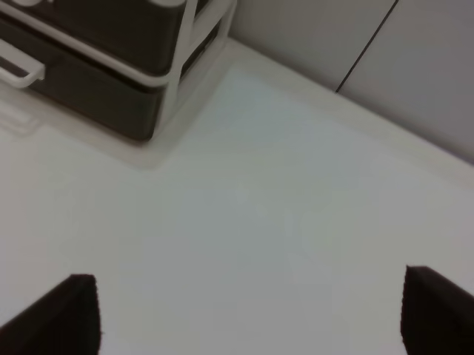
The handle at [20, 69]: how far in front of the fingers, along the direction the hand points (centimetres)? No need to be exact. 37 cm
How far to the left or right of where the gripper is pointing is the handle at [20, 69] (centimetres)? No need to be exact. left by 21 cm
